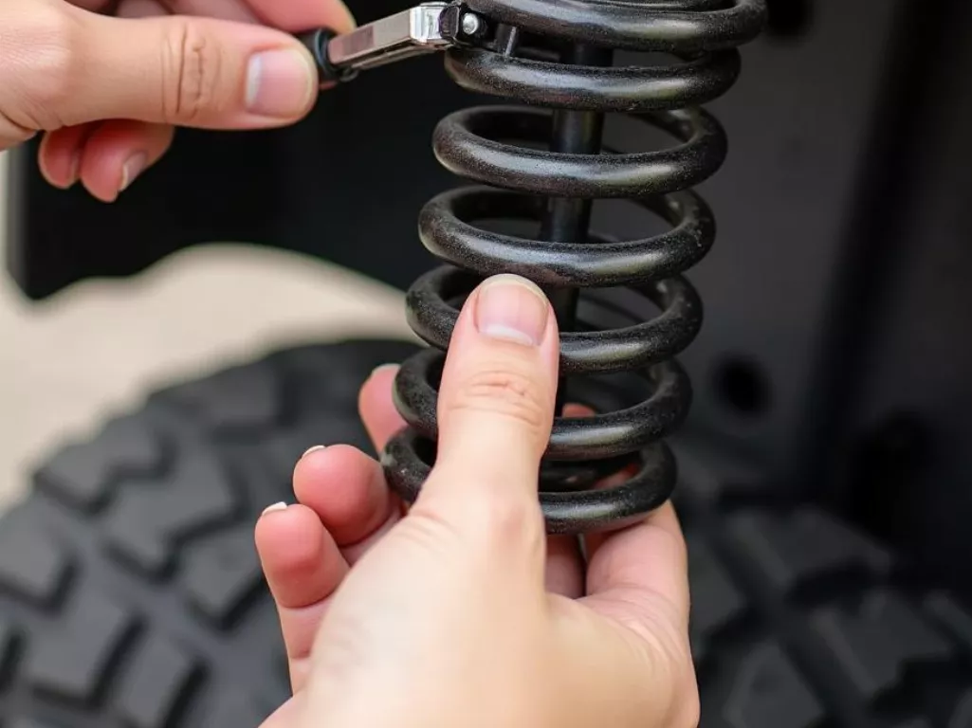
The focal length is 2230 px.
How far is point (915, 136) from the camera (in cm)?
55.2
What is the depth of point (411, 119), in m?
0.629
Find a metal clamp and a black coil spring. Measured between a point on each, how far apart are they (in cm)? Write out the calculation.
Metal clamp: pixel (393, 40), depth ≈ 46.2 cm
Black coil spring: pixel (539, 172), depth ≈ 42.3 cm
Gap in the image plane ≈ 4.1 cm
Depth gap = 46.2 - 42.3 = 3.9 cm
Total distance = √(gap in the image plane² + depth gap²) = √(4.1² + 3.9²) = 5.7 cm
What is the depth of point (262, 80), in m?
0.525
